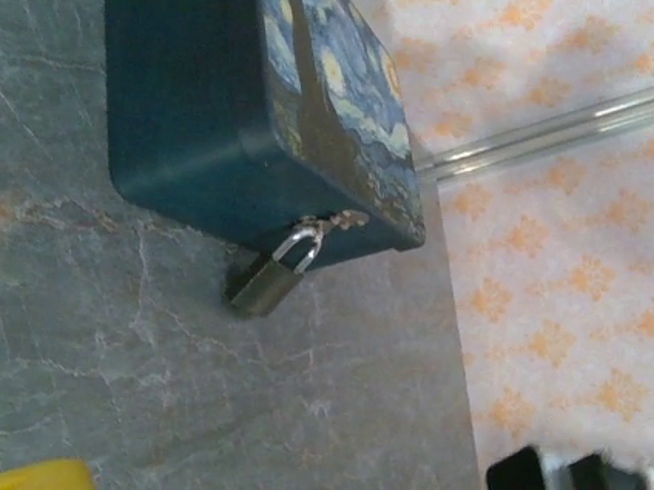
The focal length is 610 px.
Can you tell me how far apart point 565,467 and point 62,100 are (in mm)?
234

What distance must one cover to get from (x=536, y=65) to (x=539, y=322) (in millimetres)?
303

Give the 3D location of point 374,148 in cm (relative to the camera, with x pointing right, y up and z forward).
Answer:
(2.4, 4.8, 30.2)

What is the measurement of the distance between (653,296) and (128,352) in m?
0.622

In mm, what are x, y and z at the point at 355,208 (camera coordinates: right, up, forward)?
(13, 16, 272)

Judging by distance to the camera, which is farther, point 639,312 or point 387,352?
point 639,312

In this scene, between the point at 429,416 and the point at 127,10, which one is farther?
the point at 429,416

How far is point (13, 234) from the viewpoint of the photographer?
0.195 m

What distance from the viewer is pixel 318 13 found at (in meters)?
0.276

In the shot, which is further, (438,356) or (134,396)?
(438,356)

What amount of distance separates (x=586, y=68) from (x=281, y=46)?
582 mm

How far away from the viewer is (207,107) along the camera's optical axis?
0.222m

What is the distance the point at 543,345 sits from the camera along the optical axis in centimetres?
69.9

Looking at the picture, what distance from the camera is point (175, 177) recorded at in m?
0.234

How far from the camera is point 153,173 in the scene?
23.4 cm

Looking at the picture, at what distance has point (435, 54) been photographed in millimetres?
664

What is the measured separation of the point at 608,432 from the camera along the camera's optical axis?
2.074 feet

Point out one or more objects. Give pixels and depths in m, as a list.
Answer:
- padlock [275,275]: 0.286 m
- tin [195,90]: 0.227 m
